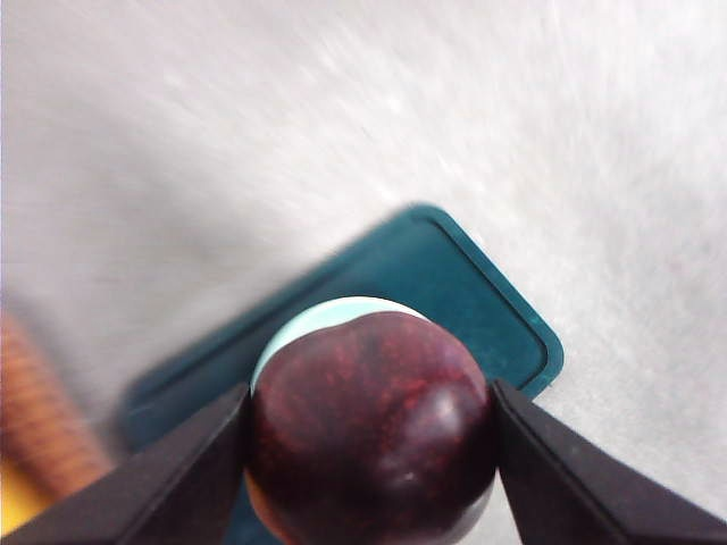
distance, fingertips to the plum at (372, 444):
25 millimeters
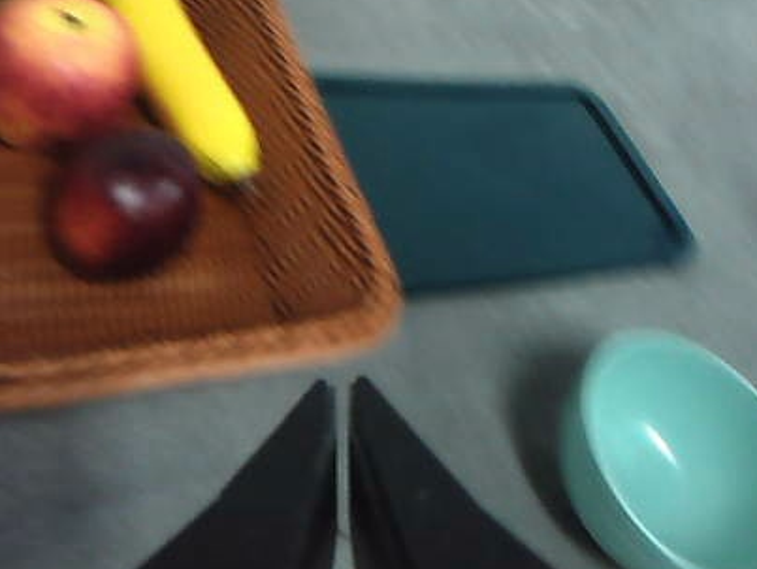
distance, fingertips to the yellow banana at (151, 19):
337 millimeters
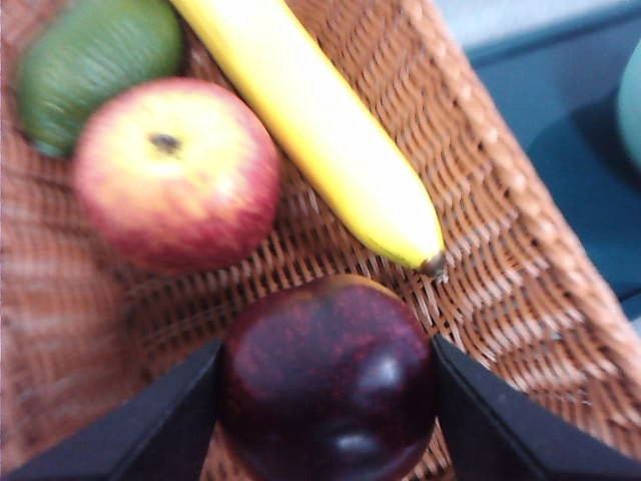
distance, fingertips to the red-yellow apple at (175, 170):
75 millimeters
